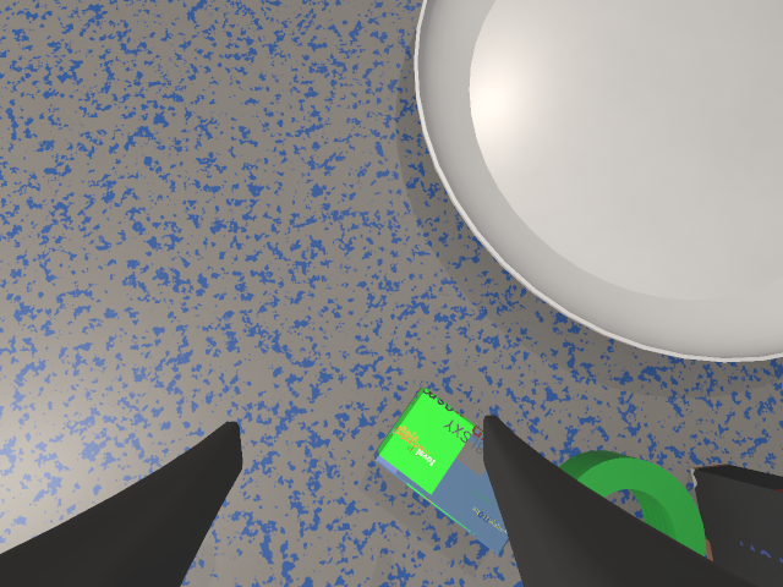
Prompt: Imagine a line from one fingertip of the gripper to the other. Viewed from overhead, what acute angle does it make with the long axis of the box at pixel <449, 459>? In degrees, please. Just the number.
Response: 38

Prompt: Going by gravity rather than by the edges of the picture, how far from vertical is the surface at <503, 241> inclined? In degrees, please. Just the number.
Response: 63

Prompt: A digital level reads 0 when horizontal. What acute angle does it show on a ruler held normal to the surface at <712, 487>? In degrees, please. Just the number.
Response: 0

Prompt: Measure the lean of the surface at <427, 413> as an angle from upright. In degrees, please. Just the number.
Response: 90

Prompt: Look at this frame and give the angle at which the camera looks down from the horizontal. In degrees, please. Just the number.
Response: 79

